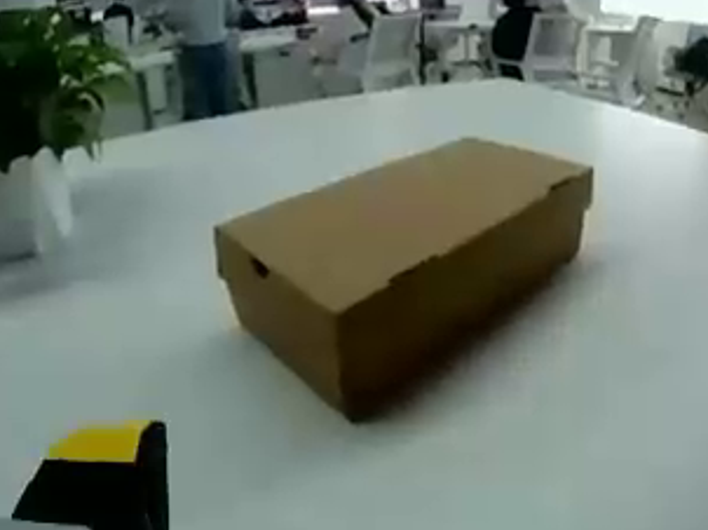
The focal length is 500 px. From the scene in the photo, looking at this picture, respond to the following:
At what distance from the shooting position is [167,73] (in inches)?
126.81

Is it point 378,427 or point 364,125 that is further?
point 364,125

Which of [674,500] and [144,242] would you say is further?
[144,242]

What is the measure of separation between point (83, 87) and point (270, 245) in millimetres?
432

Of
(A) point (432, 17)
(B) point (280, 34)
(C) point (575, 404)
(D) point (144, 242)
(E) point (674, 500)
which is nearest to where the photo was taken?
(E) point (674, 500)

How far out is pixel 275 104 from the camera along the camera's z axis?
321.6 cm

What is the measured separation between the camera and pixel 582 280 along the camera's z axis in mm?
419

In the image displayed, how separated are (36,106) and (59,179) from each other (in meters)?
0.12

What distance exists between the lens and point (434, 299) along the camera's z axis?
0.32 meters

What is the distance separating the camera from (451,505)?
249 mm

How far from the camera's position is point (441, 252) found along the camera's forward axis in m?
0.31

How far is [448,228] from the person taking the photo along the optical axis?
1.093 feet

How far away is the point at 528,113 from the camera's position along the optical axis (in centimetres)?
94.3

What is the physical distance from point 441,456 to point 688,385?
0.18 m

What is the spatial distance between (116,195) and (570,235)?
2.141ft

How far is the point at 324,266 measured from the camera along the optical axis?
1.006 feet

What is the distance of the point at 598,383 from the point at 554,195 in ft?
0.52

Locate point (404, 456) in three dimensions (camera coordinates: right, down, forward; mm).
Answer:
(27, 115, 284)

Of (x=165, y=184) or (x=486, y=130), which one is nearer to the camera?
(x=165, y=184)

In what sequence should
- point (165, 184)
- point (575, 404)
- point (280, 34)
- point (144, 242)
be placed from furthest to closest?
point (280, 34)
point (165, 184)
point (144, 242)
point (575, 404)

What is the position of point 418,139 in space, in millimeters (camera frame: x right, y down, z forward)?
(107, -213, 824)

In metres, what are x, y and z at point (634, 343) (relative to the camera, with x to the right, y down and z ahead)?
(0.210, 0.065, 0.335)

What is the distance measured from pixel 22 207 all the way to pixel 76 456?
1.887ft
